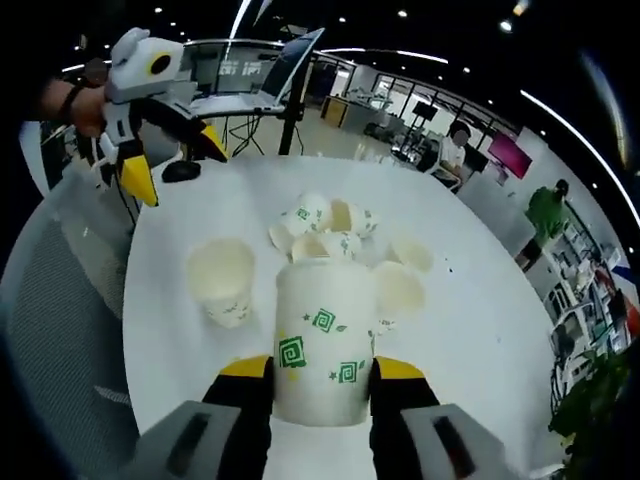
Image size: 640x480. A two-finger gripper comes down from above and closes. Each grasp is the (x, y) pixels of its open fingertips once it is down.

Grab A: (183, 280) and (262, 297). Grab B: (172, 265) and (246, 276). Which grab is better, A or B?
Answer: A

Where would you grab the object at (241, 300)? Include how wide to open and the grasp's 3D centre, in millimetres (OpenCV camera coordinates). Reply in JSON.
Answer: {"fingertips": [[183, 290], [264, 275]], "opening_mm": 90, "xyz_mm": [-100, 26, 198]}

